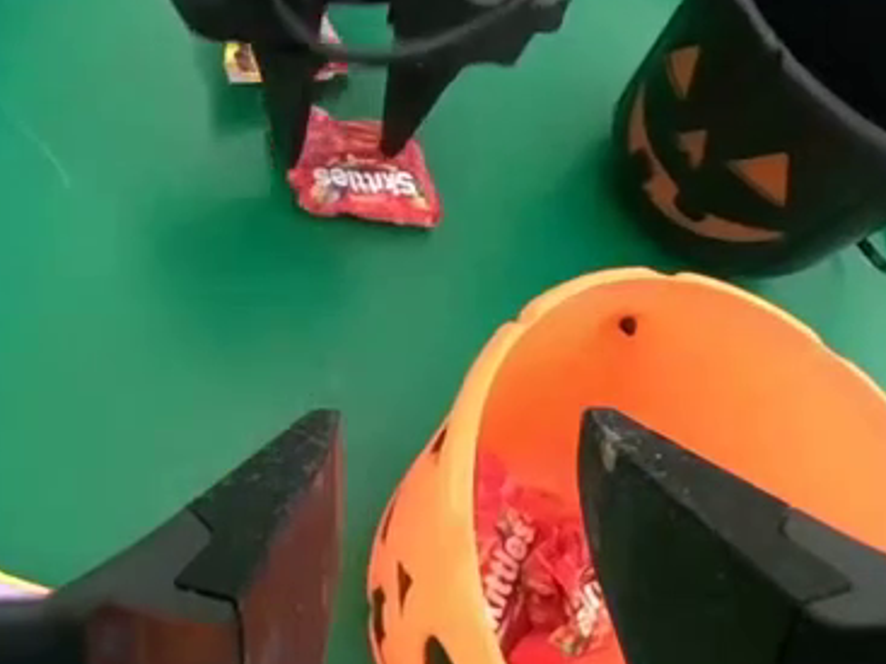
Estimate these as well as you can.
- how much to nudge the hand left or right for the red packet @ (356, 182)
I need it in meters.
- Left 0.025 m.
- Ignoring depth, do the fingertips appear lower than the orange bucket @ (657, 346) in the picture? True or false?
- True.
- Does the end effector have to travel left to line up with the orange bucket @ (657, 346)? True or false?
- False.
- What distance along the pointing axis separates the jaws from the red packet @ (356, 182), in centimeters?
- 29.0 cm.
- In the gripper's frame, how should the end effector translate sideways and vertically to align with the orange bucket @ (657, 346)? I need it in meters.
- Right 0.084 m; down 0.048 m.
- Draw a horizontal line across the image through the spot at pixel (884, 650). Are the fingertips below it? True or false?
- False.
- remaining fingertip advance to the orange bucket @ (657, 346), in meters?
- 0.157 m.
